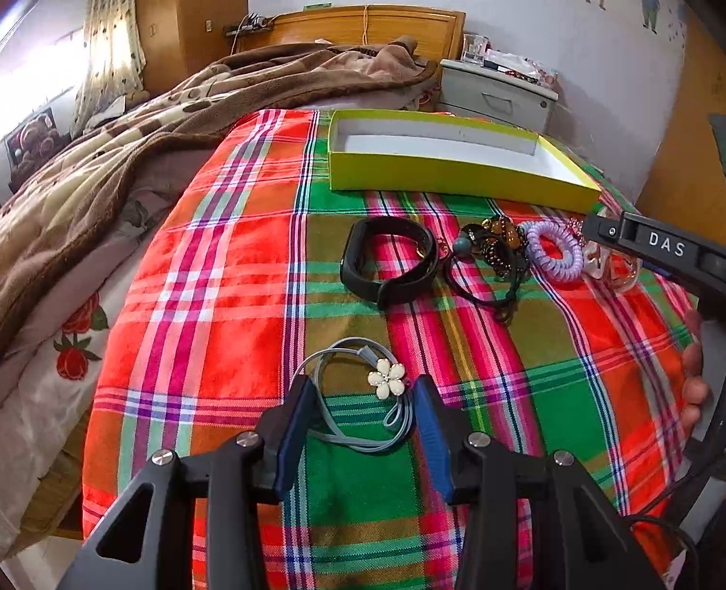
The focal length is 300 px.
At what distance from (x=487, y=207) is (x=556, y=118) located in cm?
114.9

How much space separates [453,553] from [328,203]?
225mm

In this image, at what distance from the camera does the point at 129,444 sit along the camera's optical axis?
0.092 metres

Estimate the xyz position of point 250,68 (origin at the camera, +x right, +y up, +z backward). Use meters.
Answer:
(-0.475, 0.969, -0.915)

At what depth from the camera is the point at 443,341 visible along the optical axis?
144 mm

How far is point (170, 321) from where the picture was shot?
0.139 m

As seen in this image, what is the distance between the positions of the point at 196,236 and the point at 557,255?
272 mm

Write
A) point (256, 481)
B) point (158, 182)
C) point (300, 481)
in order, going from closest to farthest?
point (256, 481) → point (300, 481) → point (158, 182)

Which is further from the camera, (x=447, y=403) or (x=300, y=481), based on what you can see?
(x=447, y=403)

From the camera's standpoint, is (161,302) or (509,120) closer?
(161,302)

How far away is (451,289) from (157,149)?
44.9 cm

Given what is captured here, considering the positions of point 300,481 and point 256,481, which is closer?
point 256,481

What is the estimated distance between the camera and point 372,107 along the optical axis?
614 millimetres

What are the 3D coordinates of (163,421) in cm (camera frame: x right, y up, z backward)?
(-9.2, -5.7, -10.4)

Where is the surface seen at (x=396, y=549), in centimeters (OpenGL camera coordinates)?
(1.3, -9.4, -7.9)

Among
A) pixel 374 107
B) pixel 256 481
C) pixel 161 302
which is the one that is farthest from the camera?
pixel 374 107

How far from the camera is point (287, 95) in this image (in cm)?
49.9

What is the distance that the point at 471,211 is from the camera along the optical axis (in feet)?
0.725

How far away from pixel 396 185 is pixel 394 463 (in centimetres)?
19.6

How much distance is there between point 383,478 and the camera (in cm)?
9.8

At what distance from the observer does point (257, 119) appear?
357 millimetres

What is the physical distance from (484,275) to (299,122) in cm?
30.6

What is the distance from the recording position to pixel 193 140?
36.6cm
